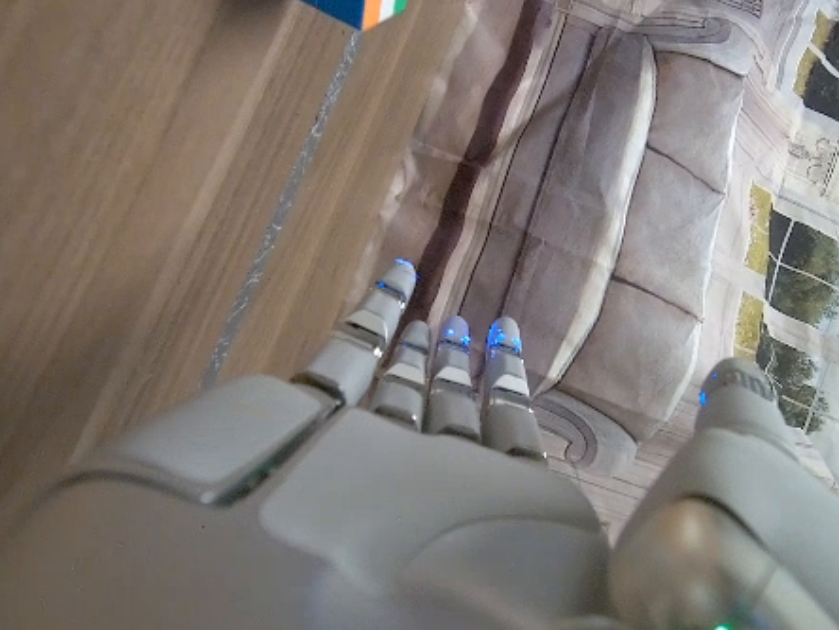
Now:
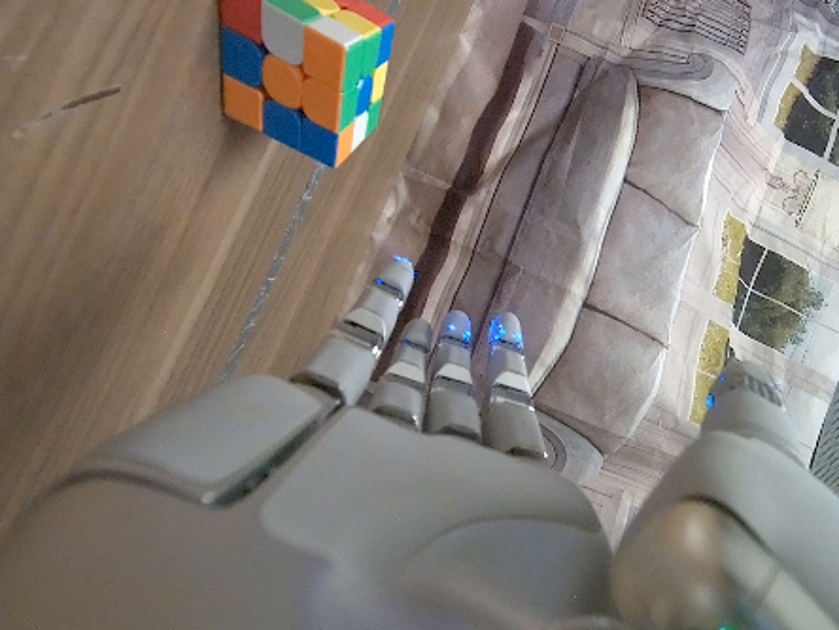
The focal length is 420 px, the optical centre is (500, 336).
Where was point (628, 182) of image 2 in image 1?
[650, 148]
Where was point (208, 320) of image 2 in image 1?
[204, 257]
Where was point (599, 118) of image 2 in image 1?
[616, 84]
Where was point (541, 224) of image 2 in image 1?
[561, 193]
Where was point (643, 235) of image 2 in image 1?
[669, 203]
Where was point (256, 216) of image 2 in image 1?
[259, 134]
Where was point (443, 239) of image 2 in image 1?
[456, 215]
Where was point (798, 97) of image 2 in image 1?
[815, 63]
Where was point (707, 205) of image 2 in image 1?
[733, 172]
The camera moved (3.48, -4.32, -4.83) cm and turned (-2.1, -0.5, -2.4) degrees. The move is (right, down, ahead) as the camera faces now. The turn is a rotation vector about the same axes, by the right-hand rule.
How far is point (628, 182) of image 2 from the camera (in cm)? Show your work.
In image 1: (650, 148)
Lens distortion: small, but non-square pixels can throw off triangulation
Depth by eye ≈ 61.3 cm
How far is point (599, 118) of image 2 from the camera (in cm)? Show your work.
In image 1: (616, 84)
Lens distortion: small, but non-square pixels can throw off triangulation
Depth by eye ≈ 63.5 cm
